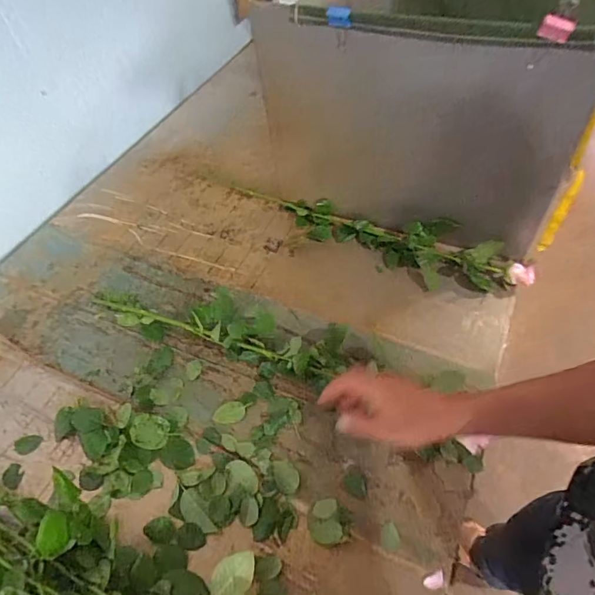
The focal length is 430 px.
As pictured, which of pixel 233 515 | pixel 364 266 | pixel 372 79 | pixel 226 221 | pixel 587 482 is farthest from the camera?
pixel 226 221

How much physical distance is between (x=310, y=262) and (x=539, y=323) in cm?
111.2

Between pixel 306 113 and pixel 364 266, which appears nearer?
pixel 306 113

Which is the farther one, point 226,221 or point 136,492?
point 226,221

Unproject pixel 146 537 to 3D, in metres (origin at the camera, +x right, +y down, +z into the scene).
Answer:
(-0.198, 0.314, 0.569)

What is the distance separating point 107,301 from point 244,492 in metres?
0.441

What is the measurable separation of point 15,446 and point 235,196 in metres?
0.629

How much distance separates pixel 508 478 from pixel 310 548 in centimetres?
74.8

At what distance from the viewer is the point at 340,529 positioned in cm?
56.0

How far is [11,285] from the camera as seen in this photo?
870mm

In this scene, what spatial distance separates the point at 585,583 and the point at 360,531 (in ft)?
0.887

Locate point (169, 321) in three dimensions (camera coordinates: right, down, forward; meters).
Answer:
(-0.226, 0.042, 0.766)

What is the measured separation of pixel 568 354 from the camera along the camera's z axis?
1.467m

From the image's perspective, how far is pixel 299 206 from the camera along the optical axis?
0.907 metres

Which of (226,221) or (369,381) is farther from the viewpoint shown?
(226,221)

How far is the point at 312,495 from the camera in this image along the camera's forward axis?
58.7 cm

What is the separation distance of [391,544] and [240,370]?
33.2cm

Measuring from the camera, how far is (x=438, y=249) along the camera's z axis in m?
0.821

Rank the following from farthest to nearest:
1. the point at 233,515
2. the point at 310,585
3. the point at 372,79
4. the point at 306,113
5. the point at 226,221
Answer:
the point at 226,221
the point at 306,113
the point at 372,79
the point at 233,515
the point at 310,585

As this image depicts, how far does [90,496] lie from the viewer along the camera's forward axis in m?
0.611

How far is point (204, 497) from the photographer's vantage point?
600 millimetres

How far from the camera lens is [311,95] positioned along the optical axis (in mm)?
711

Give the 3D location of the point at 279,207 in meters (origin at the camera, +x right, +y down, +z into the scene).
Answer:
(-0.039, -0.197, 0.956)
